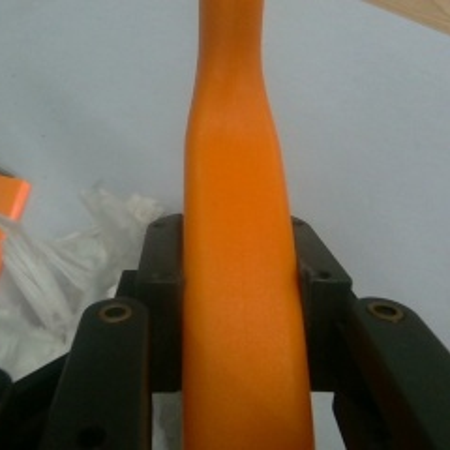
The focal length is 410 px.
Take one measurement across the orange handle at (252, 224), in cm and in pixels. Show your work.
Physical size ≈ 2.2 cm
Endpoints: (186, 227), (290, 223)
Size in pixels = √((290 - 186)² + (227 - 223)²) = 104 px
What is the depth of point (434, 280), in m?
0.16
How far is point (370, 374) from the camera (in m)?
0.06
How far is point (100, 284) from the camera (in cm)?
16.4
